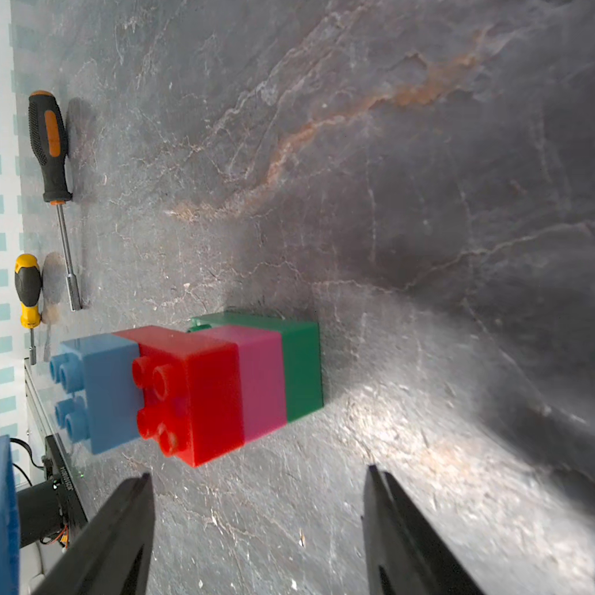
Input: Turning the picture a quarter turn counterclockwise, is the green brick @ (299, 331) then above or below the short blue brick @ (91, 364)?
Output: above
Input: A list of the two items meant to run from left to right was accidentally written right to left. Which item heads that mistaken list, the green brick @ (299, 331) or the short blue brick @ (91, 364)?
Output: the green brick
